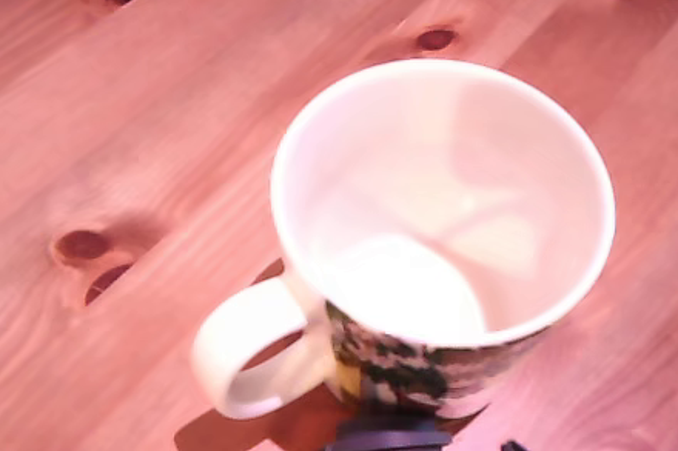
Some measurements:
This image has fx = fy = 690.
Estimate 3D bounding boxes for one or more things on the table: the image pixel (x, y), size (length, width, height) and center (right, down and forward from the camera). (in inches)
white mug: [433, 219], [3.8, 3.2, 3.1], [0.6, 0.6, 7.8] in

